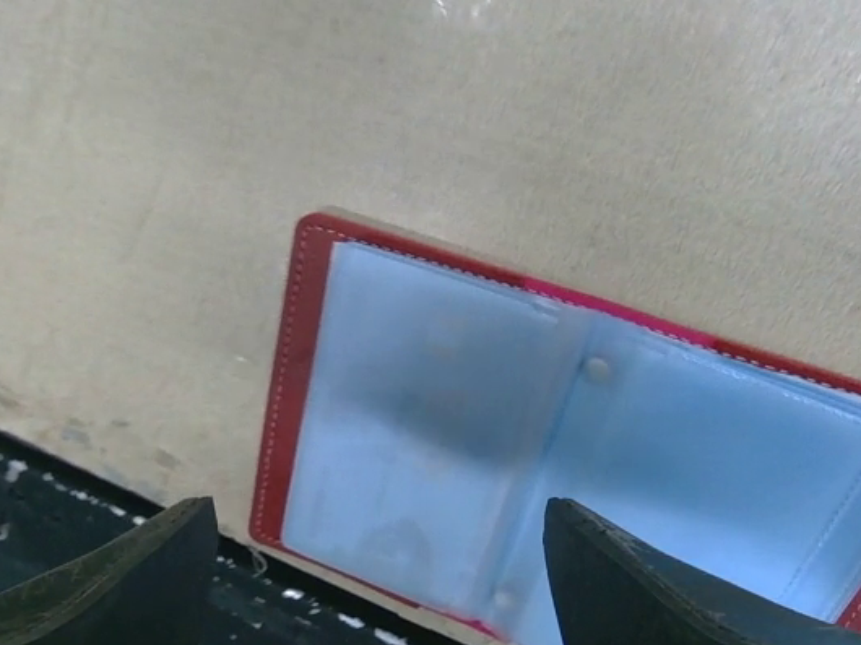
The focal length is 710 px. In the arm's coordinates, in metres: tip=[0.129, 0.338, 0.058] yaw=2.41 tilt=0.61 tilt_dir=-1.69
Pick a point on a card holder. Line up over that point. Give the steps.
Card holder: at (481, 397)
Spot straight below the gripper: (437, 453)
Gap right in the picture ≈ 0.011 m
Gap up in the picture ≈ 0.016 m
Picture right, in the arm's axes = (cos(yaw), sin(yaw)) = (cos(2.41), sin(2.41)) = (-0.744, 0.668)
Picture up, in the arm's axes = (-sin(yaw), cos(yaw)) = (-0.668, -0.744)
Move = gap right × picture right + gap up × picture up = 0.011 × (-0.744, 0.668) + 0.016 × (-0.668, -0.744) = (-0.019, -0.005) m
New position = tip + move = (0.129, 0.338) + (-0.019, -0.005) = (0.110, 0.333) m
Distance to move = √((-0.019)² + (-0.005)²) = 0.01965 m
Lined up before moving (within 0.02 m)? 0.01965 < 0.02, so yes
